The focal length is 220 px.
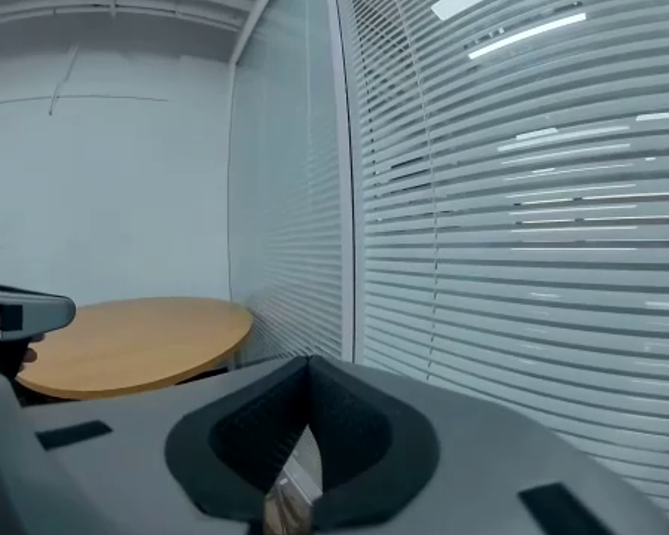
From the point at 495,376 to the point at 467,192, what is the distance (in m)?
0.209

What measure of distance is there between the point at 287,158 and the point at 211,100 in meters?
1.027

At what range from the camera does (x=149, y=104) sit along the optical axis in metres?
0.837

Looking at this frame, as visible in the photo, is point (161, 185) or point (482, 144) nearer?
point (482, 144)

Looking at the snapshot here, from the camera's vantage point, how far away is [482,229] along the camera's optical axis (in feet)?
0.730

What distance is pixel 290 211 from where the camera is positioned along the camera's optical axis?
0.568m

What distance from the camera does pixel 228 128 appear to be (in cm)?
109.2

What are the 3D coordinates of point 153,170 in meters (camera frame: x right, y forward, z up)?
(-0.951, 0.909, 0.512)

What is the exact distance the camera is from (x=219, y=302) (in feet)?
3.269

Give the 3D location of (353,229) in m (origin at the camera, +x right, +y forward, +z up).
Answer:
(0.033, 0.384, 0.065)

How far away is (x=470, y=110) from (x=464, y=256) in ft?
0.556

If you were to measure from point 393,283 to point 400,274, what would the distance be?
19 millimetres

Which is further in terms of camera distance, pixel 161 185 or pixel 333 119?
pixel 161 185

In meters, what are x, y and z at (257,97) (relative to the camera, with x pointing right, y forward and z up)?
(-0.299, 0.733, 0.688)

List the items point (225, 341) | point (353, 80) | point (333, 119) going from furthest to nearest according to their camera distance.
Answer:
point (225, 341)
point (333, 119)
point (353, 80)

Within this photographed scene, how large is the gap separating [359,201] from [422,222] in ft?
0.408

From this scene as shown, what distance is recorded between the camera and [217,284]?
1.139 meters

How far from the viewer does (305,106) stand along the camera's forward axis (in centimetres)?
47.2

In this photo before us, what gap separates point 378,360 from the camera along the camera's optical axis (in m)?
0.358

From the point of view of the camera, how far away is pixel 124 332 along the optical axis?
533 millimetres

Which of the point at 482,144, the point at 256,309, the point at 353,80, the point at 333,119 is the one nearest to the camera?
the point at 482,144

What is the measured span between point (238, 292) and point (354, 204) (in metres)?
0.824

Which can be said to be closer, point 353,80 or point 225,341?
point 353,80
